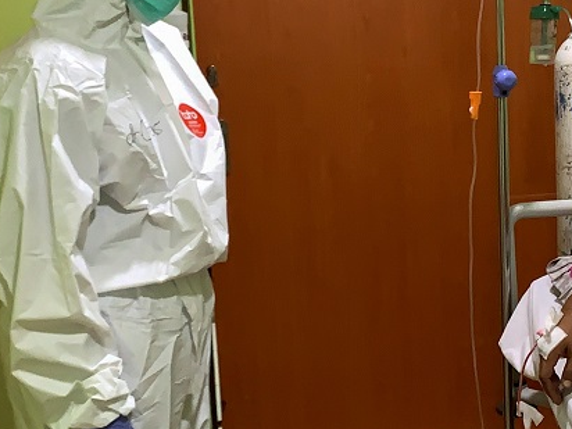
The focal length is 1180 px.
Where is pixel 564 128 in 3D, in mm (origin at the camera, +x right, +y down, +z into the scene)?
(618, -191, 2573)

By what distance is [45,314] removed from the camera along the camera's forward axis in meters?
1.79

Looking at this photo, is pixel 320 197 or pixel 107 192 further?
pixel 320 197

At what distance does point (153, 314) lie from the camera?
1970 mm

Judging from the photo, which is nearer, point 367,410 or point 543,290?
point 543,290

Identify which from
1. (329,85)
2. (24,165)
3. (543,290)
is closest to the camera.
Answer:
(24,165)

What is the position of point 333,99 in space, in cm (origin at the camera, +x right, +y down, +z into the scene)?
(12, -30, 303)

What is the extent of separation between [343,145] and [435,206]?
11.5 inches

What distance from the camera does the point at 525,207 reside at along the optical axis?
2.17m

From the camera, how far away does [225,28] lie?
2997mm

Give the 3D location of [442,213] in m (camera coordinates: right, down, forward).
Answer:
(0.41, 0.00, 3.09)

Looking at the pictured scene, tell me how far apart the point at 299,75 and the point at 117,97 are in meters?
1.10

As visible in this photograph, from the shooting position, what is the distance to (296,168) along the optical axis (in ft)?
10.1

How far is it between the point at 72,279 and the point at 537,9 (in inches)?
44.9

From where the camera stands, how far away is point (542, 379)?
2.02m

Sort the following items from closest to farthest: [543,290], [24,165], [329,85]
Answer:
[24,165], [543,290], [329,85]

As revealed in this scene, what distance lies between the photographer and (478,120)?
3.03 m

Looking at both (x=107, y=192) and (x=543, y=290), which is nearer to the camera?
(x=107, y=192)

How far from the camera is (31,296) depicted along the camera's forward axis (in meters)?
1.80

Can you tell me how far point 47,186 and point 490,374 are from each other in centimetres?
171

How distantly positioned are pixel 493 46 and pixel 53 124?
1501mm

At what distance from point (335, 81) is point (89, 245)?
1.23 m

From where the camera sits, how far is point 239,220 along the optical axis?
3105 millimetres
